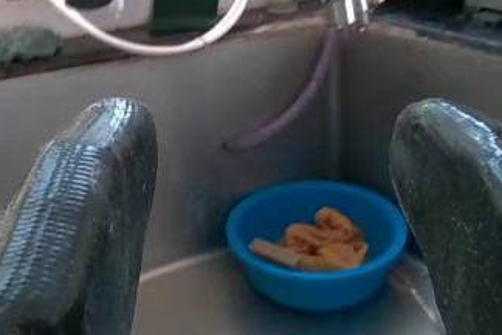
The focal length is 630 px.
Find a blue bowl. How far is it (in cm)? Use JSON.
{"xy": [271, 208], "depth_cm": 61.7}
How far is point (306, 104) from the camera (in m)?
0.634
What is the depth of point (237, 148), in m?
0.610
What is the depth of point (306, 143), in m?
0.650
